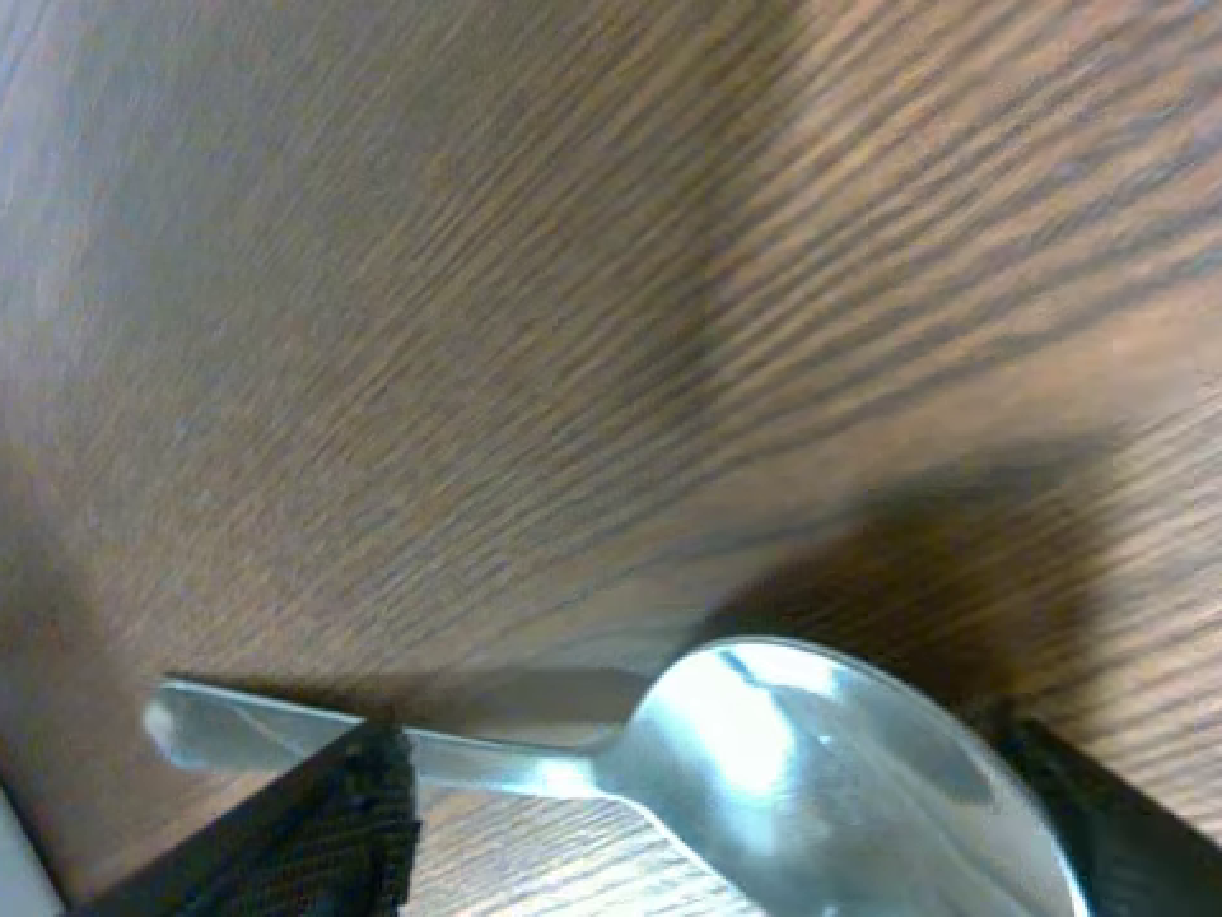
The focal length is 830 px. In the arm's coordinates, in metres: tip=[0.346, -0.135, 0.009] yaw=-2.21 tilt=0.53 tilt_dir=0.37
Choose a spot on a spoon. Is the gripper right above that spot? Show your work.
Spoon: pixel (782, 750)
Where the gripper would land: (740, 713)
Offset right in the image ≈ 0.006 m
Offset up in the image ≈ -0.004 m
Image right, in the arm's axes = (cos(yaw), sin(yaw)) = (cos(-2.21), sin(-2.21)) = (-0.597, -0.803)
Image up, in the arm's axes = (-sin(yaw), cos(yaw)) = (0.803, -0.597)
Move = offset right · image right + offset up · image up = 0.006 · (-0.597, -0.803) + (-0.004) · (0.803, -0.597) = (-0.007, -0.002) m
Goal = tip + move = (0.346, -0.135) + (-0.007, -0.002) = (0.339, -0.137) m
Distance to move = √((-0.007)² + (-0.002)²) = 0.007 m
Lined up (within 0.02 m)? 0.007 < 0.02, so yes
